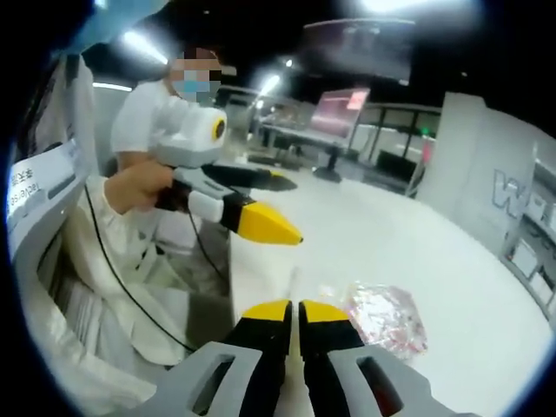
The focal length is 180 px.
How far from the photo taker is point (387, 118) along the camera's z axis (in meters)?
3.52

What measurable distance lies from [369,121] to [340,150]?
446.3 centimetres

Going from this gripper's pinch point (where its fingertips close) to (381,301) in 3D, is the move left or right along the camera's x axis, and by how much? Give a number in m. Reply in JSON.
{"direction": "right", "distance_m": 0.081}

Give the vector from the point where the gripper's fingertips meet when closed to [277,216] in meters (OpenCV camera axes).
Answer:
(-0.020, -0.055, 0.010)

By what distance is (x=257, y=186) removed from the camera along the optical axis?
0.26m

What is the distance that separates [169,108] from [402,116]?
4.55m

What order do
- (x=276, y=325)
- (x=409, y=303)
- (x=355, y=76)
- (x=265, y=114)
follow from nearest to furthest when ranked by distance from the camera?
(x=276, y=325), (x=409, y=303), (x=355, y=76), (x=265, y=114)

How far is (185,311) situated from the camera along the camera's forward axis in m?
0.26

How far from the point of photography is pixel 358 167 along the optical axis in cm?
216.5

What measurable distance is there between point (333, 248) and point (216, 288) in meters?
0.49

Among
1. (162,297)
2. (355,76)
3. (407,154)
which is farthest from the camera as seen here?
(407,154)

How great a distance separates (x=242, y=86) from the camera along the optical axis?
364.0 cm

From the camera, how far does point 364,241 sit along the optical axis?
266mm

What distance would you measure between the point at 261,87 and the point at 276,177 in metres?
4.71

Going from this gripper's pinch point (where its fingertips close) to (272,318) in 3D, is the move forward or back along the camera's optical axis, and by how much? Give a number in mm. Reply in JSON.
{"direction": "back", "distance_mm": 47}

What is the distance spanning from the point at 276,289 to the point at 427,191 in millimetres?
2929

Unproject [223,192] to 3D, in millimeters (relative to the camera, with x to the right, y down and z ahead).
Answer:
(-55, -20, 145)

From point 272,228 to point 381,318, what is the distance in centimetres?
12.7

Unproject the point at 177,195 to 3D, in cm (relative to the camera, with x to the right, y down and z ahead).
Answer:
(-11.5, -2.1, 16.3)

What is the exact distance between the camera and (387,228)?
1.143ft

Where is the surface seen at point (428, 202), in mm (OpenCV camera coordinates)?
(2051, -202, 2157)

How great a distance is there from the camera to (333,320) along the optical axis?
79 mm

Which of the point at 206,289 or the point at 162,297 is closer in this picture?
the point at 162,297

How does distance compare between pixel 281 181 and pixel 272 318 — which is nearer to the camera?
pixel 272 318

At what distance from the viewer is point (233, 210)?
137 mm

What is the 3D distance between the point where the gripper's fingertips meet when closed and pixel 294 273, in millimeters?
41

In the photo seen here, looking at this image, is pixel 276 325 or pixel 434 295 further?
pixel 434 295
